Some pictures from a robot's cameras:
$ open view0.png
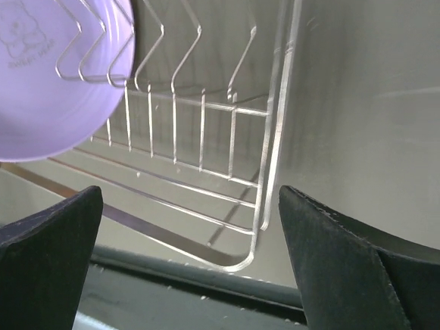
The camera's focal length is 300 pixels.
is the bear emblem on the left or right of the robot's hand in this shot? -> left
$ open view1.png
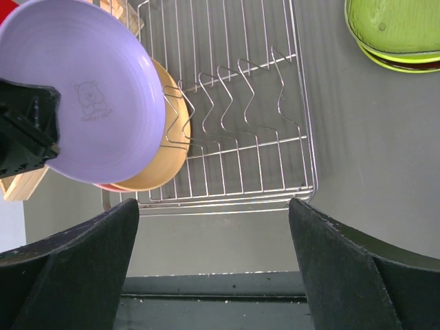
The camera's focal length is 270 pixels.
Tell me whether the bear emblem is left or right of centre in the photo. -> left
